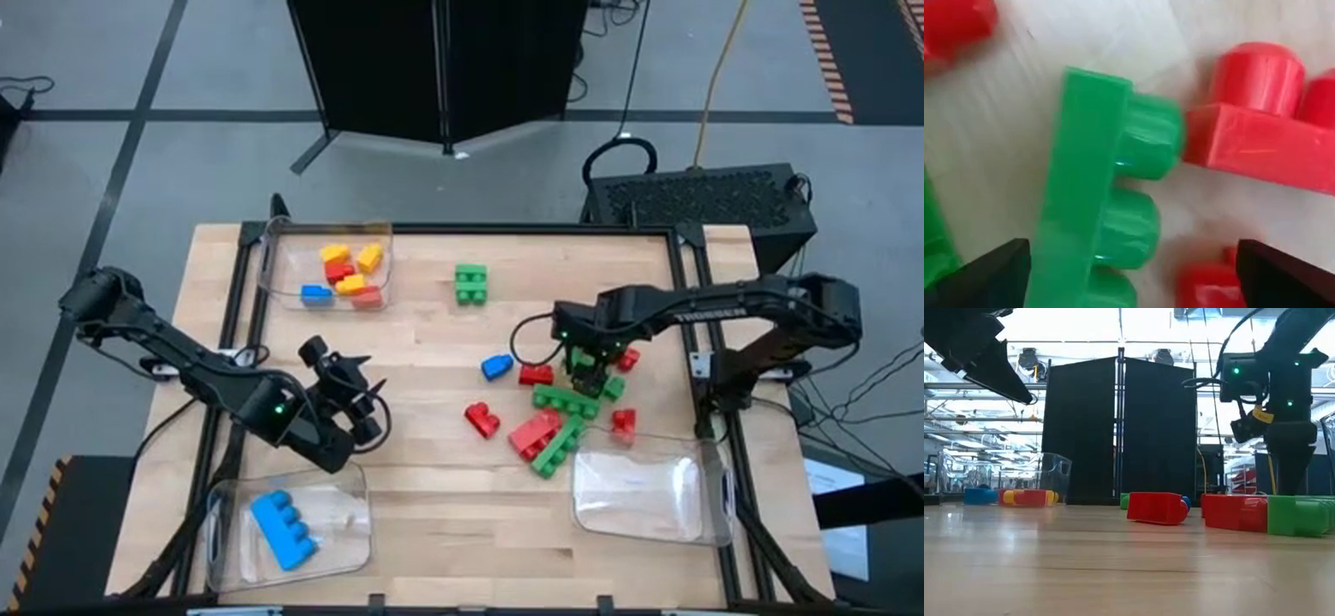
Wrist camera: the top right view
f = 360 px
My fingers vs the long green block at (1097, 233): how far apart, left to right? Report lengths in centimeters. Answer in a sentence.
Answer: Relative to the jaws, the side-to-side position of the long green block at (1097, 233) is 1.1cm to the left.
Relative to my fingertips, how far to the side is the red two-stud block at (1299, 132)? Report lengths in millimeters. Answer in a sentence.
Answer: The left/right displacement of the red two-stud block at (1299, 132) relative to the tool tip is 49mm to the right.
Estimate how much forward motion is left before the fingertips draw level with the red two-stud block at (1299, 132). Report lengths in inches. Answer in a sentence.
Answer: The fingertips would draw even with the red two-stud block at (1299, 132) after a forward move of 0.4in.
